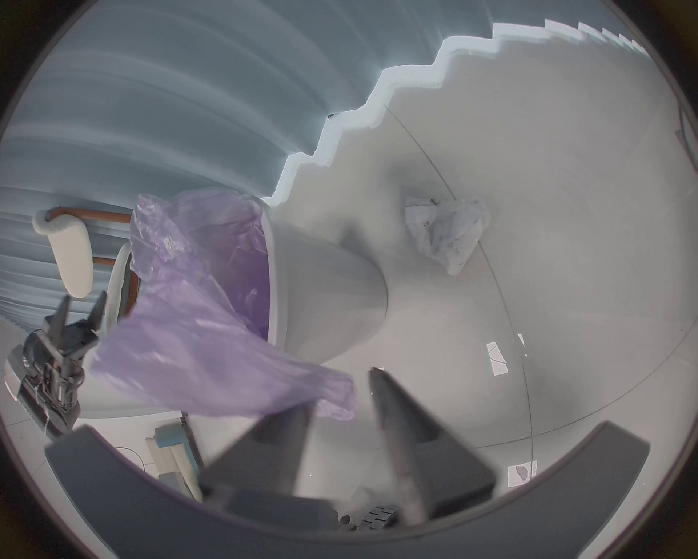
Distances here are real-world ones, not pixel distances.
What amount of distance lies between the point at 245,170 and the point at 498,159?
59.1 centimetres

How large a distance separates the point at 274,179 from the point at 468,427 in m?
0.748

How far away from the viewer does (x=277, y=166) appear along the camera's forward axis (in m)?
0.510

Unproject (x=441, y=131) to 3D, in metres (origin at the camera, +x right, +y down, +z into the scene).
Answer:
(0.175, -0.276, 0.275)

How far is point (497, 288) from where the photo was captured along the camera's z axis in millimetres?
224

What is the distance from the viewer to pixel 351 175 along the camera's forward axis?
1.294 ft

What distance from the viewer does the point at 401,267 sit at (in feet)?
1.042

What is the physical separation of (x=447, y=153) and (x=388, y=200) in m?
0.138

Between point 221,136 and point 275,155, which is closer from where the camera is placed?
point 221,136

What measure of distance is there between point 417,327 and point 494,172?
0.281 m

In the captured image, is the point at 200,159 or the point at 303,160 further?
the point at 303,160

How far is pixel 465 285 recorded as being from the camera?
0.831ft

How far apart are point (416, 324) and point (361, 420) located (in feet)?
0.746

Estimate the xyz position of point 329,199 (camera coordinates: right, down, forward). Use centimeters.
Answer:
(-4.2, -18.9, 42.9)

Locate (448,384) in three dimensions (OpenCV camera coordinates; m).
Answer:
(0.156, 0.162, 0.248)

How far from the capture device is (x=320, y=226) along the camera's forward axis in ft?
1.448

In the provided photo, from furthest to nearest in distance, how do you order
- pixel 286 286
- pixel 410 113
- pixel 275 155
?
pixel 275 155
pixel 410 113
pixel 286 286

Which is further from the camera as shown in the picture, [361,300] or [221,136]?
[221,136]

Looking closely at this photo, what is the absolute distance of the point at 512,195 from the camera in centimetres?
21.0

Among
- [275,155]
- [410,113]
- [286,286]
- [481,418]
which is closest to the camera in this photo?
[286,286]

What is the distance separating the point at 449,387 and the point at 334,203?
426 mm

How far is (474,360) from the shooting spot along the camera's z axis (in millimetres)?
231

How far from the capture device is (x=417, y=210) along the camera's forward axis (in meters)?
0.260
